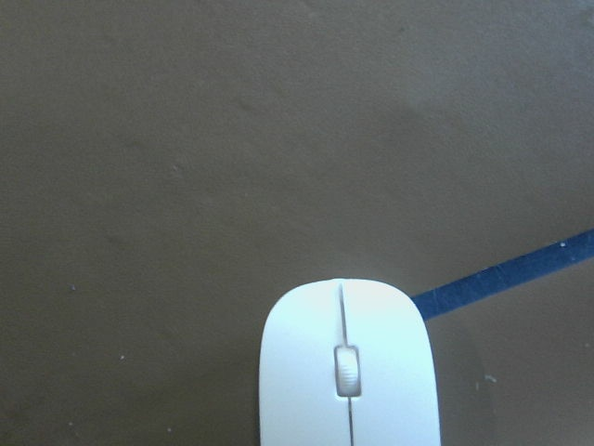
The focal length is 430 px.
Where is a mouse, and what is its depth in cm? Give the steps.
Position in the image: (306, 372)
Opposite edges: (260, 362), (432, 362)
Size in pixels = 432 - 260 = 172 px
Actual size ≈ 5.5 cm
Depth = focal length × actual size / size in pixels = 430 × 5.5 / 172 = 13.8 cm
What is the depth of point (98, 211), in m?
0.156
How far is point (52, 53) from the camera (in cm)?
15.4
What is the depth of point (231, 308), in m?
0.157
